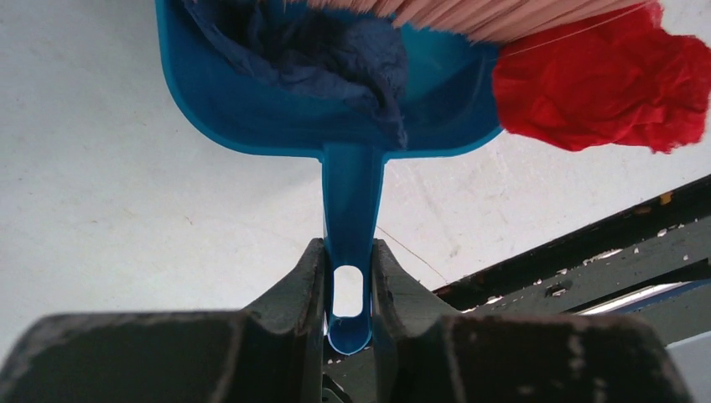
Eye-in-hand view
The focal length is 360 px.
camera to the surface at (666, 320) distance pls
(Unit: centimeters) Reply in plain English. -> The camera is 26.3 cm from the surface at (666, 320).
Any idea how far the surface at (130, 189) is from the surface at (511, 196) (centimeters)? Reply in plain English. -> Approximately 20.5 cm.
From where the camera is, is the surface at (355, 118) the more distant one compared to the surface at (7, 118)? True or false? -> False.
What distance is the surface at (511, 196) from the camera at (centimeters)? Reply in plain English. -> 20.4 cm from the camera.
